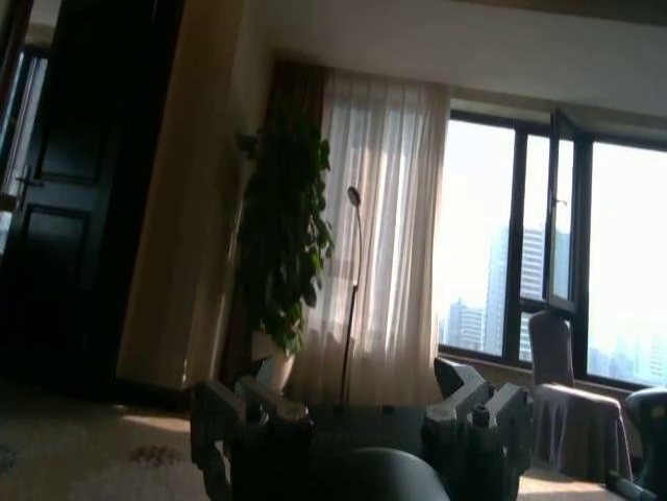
Point (78, 479) vs point (601, 74): is the first one nearer the camera?
Answer:
Yes
Which is the closer of the two, point (469, 31) or point (615, 365)?
Answer:
point (469, 31)
From where this photo was taken, how far away is point (610, 440) in m? Leave out the unit.
Answer:
2.32
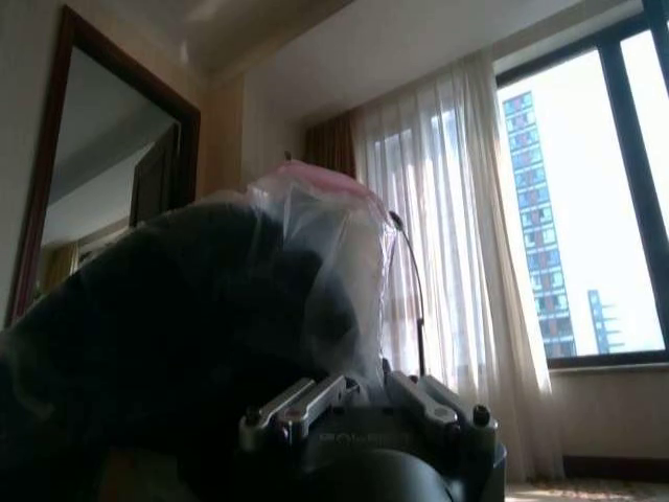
Point (584, 284) vs point (450, 78): is the first one nearer the camera?
Answer:
Yes
Which is the closer of the two, point (530, 468) or point (465, 272)?
Answer:
point (530, 468)
From where this photo was taken, how far away is point (582, 261) in m? Leave out the unit.
Answer:
2.35
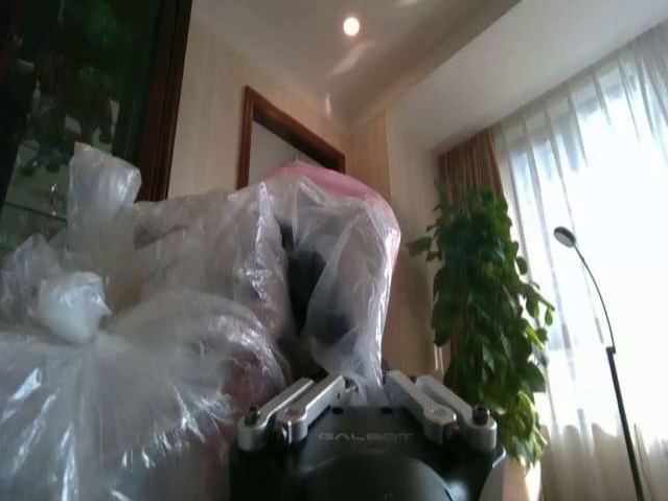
Point (251, 138) vs point (474, 390): is the first one nearer the camera?
Answer:
No
Which is the closer of the two, point (498, 347) or point (458, 67)?
Answer:
point (498, 347)
From where this photo was taken, how far away is point (489, 277) in m? Leave out the unit.
Answer:
2.04
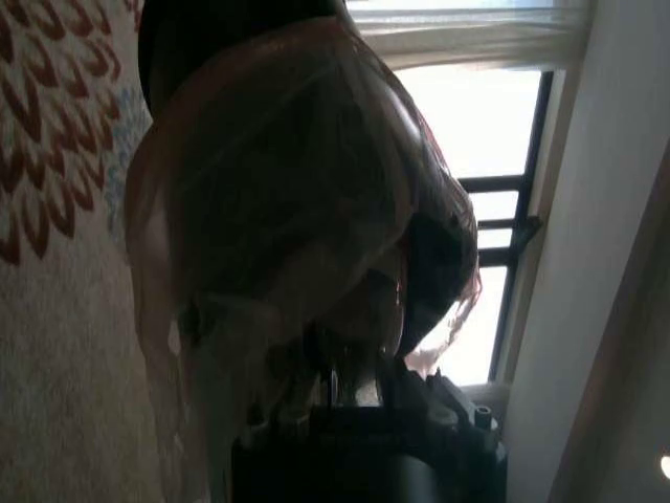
Point (649, 109) vs point (32, 268): is the first one nearer the camera?
Answer:
No
Which is the closer of the two, point (601, 41) or point (473, 123)?
Answer:
point (601, 41)
From where this photo was taken, how far away is point (545, 323) in m? Leave out the unit.
Answer:
2.97
